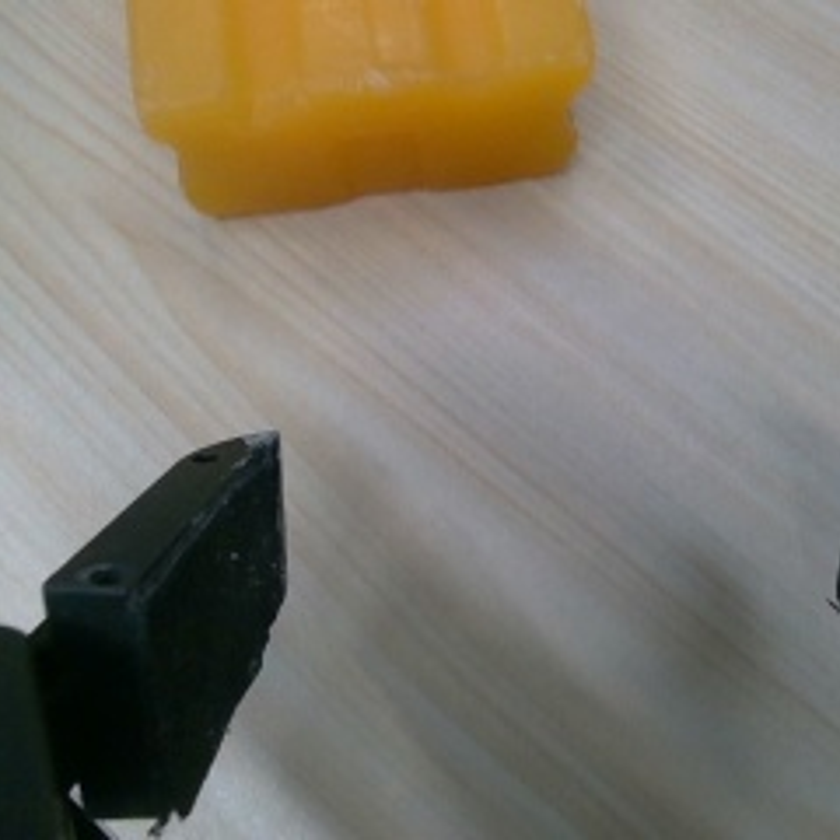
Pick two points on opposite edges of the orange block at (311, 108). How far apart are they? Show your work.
Physical size ~ 6.8 cm
Edges: (138, 108), (572, 108)
Apparent size = 572 - 138 = 434 px
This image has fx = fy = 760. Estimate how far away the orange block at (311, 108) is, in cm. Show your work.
Depth = focal length * physical size / apparent size = 760 * 6.8 / 434 = 11.9 cm
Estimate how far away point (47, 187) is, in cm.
14.0
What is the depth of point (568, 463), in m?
0.129
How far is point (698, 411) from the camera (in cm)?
13.1
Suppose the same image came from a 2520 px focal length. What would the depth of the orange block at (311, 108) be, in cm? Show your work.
Depth = focal length * physical size / apparent size = 2520 * 6.8 / 434 = 39.5 cm
